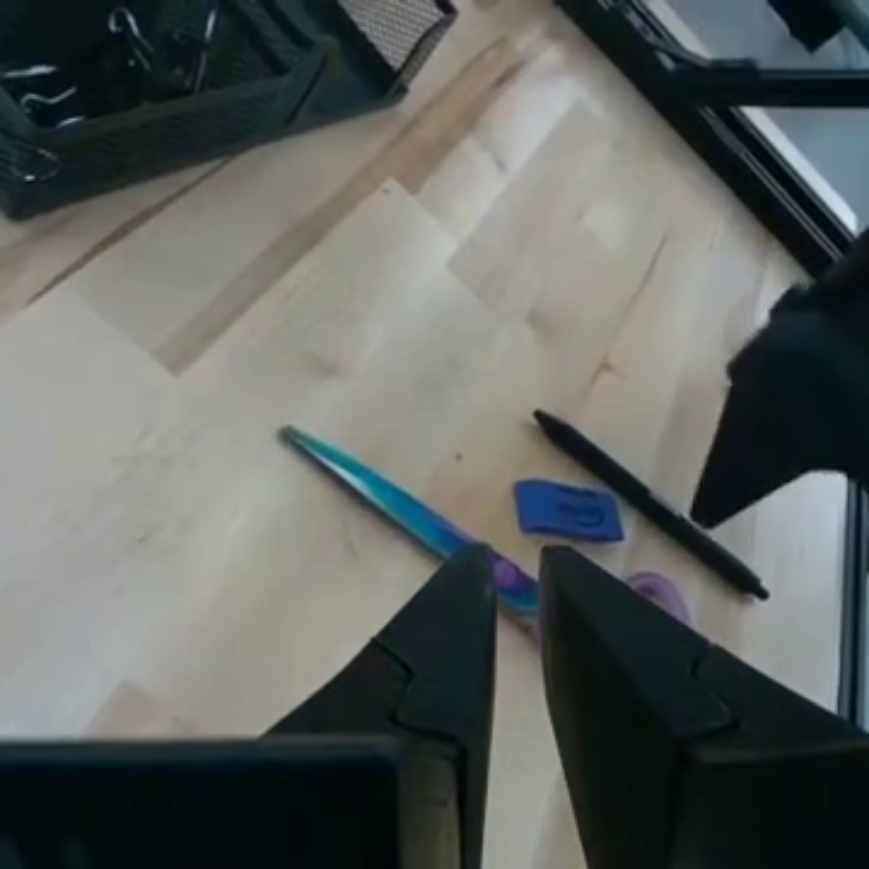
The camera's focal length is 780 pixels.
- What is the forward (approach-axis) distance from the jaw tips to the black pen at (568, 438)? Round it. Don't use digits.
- Twenty-two centimetres.
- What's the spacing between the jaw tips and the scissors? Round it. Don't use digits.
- Sixteen centimetres.
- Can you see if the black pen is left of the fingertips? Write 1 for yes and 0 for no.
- 0
